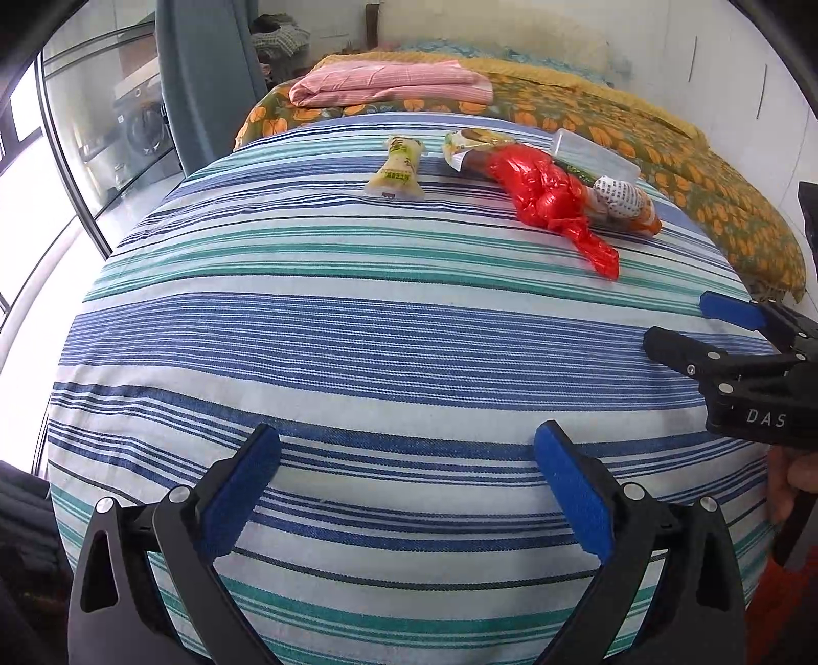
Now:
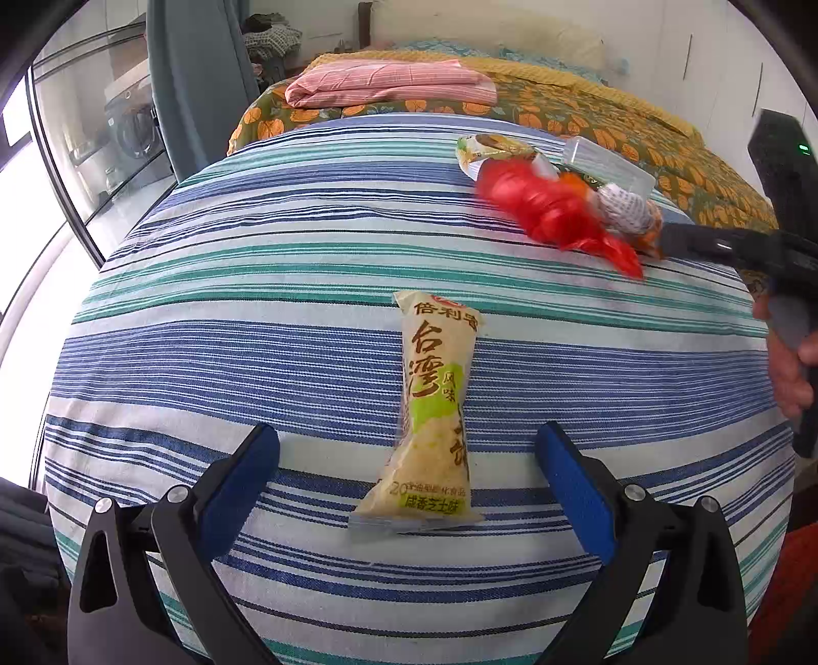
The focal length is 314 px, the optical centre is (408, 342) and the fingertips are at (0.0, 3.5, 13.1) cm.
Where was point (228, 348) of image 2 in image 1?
[221, 314]
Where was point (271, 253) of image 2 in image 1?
[266, 236]
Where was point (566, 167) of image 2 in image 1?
[551, 159]
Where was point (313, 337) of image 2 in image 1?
[295, 304]
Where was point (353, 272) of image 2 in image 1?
[336, 250]
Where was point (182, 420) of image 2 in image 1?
[176, 376]
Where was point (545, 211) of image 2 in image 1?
[526, 198]
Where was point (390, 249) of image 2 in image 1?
[370, 231]
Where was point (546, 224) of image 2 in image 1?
[525, 211]
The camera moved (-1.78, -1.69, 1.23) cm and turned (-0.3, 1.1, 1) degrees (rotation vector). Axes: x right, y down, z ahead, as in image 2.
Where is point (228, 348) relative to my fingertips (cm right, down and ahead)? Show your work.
Match in image 1: (221, 314)
Lens distortion: too large to triangulate
Estimated depth ≈ 13.7 cm
Right of the camera ≈ -8.9 cm
Down from the camera ≈ 0.3 cm
From the fingertips = (right, down, depth) − fingertips = (-8.9, 0.3, 13.7) − (0.0, 3.5, 13.1) = (-8.9, -3.2, 0.6) cm
Between the fingers? no
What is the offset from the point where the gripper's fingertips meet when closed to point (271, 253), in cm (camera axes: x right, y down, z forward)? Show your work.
Match in image 1: (266, 236)
Lens distortion: too large to triangulate
Estimated depth ≈ 17.8 cm
Right of the camera ≈ -8.6 cm
Down from the camera ≈ -5.6 cm
From the fingertips = (right, down, depth) − fingertips = (-8.6, -5.6, 17.8) − (0.0, 3.5, 13.1) = (-8.6, -9.1, 4.7) cm
Between the fingers? no
